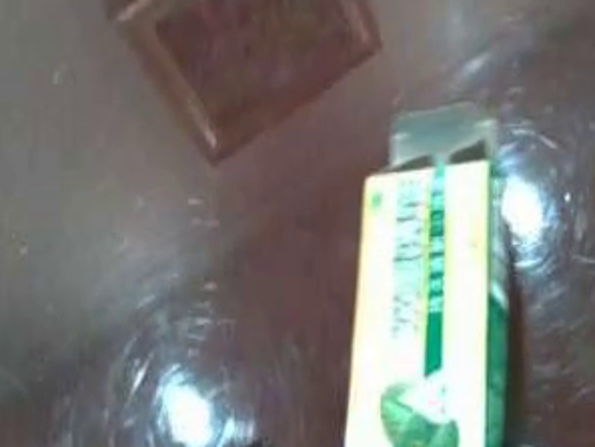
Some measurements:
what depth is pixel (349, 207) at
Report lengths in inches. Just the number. 12.7
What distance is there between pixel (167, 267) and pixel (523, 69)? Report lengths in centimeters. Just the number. 20.1
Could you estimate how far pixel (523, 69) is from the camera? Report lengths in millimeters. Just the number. 314
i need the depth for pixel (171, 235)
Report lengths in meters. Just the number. 0.369
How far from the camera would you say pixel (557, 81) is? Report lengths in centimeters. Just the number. 30.3
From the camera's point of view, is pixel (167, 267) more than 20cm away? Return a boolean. True
